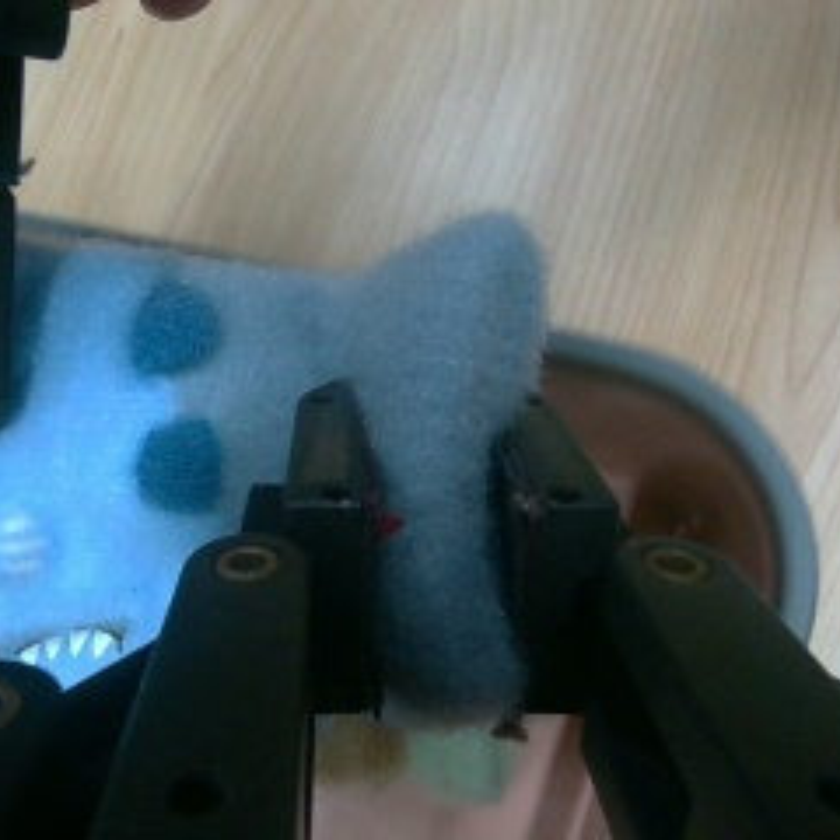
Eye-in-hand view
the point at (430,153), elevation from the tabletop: 0.0 cm
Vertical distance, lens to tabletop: 22.1 cm
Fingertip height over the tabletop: 11.4 cm
